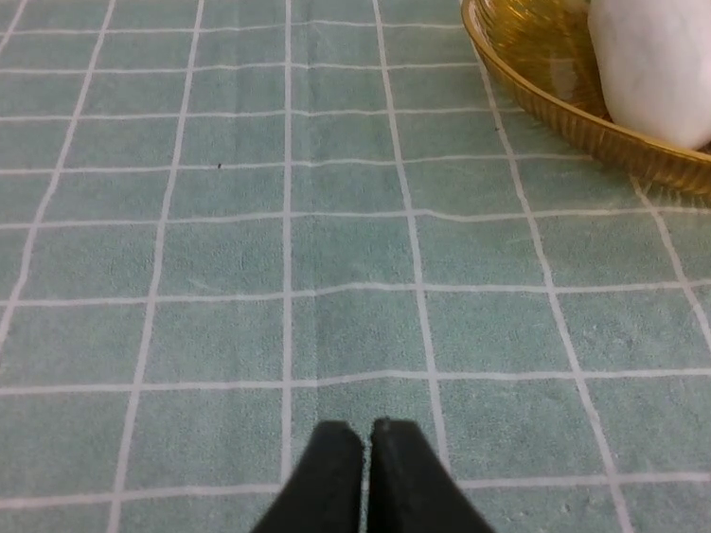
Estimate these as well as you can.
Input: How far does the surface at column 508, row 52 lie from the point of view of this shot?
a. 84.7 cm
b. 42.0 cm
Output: b
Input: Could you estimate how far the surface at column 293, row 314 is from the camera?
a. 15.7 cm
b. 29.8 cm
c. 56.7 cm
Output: b
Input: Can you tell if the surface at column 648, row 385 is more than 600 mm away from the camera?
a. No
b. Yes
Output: a
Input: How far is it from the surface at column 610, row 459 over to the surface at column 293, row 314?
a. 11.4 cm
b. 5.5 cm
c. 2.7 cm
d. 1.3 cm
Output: a
